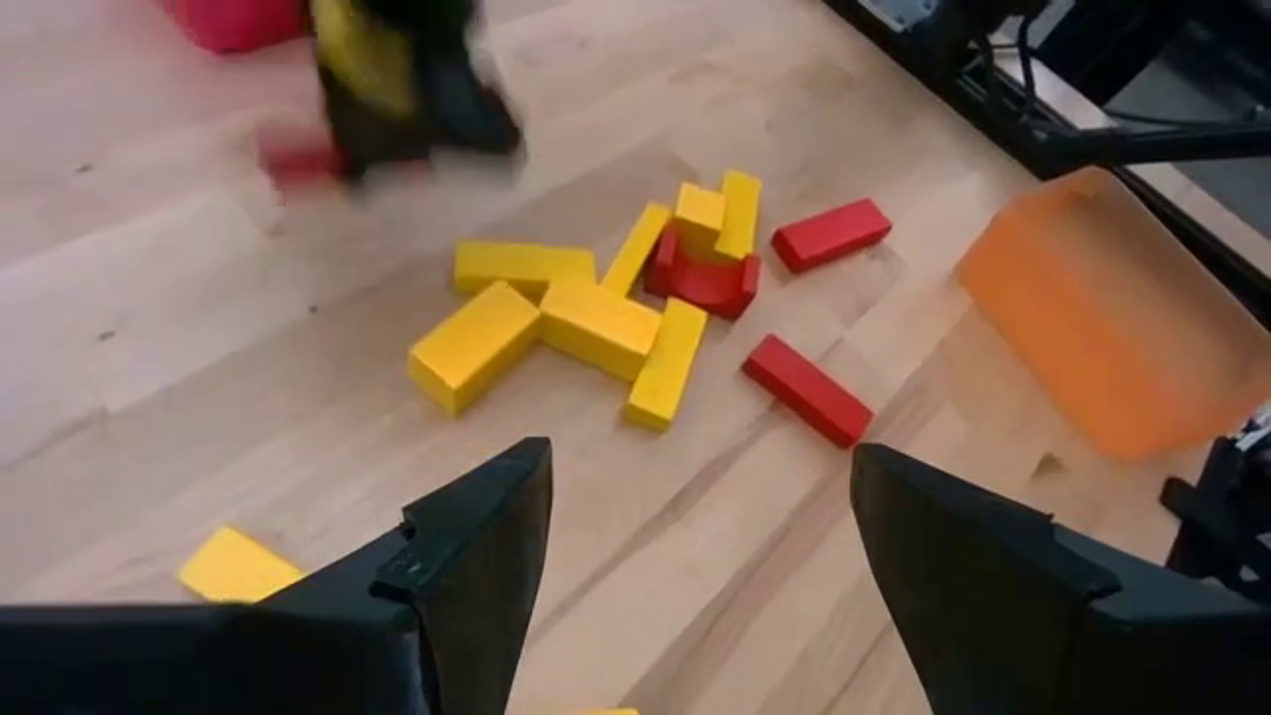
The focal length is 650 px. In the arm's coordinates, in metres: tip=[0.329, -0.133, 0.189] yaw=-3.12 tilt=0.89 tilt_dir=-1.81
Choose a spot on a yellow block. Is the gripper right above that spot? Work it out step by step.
Yellow block: pixel (473, 346)
Where the gripper would land: (526, 619)
Offset right in the picture ≈ -0.038 m
Offset up in the picture ≈ 0.117 m
Picture right, in the arm's axes = (cos(yaw), sin(yaw)) = (cos(-3.12), sin(-3.12)) = (-1.000, -0.022)
Picture up, in the arm's axes = (-sin(yaw), cos(yaw)) = (0.022, -1.000)
Move = offset right * picture right + offset up * picture up = -0.038 * (-1.000, -0.022) + 0.117 * (0.022, -1.000) = (0.041, -0.116) m
New position = tip + move = (0.329, -0.133) + (0.041, -0.116) = (0.370, -0.249) m
Distance to move = sqrt(0.041^2 + (-0.116)^2) = 0.123 m
Lined up (within 0.02 m)? 0.123 >= 0.02, so no
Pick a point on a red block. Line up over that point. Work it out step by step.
Red block: pixel (779, 368)
Where the gripper would land: (526, 619)
Offset right in the picture ≈ 0.128 m
Offset up in the picture ≈ 0.135 m
Picture right, in the arm's axes = (cos(yaw), sin(yaw)) = (cos(-3.12), sin(-3.12)) = (-1.000, -0.022)
Picture up, in the arm's axes = (-sin(yaw), cos(yaw)) = (0.022, -1.000)
Move = offset right * picture right + offset up * picture up = 0.128 * (-1.000, -0.022) + 0.135 * (0.022, -1.000) = (-0.125, -0.138) m
New position = tip + move = (0.329, -0.133) + (-0.125, -0.138) = (0.204, -0.271) m
Distance to move = sqrt((-0.125)^2 + (-0.138)^2) = 0.186 m
Lined up to begin with (within 0.02 m)? 0.186 >= 0.02, so no
